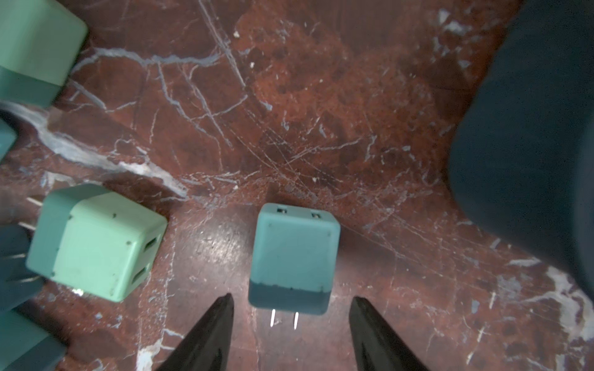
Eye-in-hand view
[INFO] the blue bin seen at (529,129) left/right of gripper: right
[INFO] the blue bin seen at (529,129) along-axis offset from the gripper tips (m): 0.007
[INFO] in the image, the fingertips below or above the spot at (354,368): above
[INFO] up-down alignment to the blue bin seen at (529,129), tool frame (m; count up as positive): 0.073
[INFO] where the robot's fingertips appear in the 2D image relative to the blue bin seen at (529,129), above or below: below
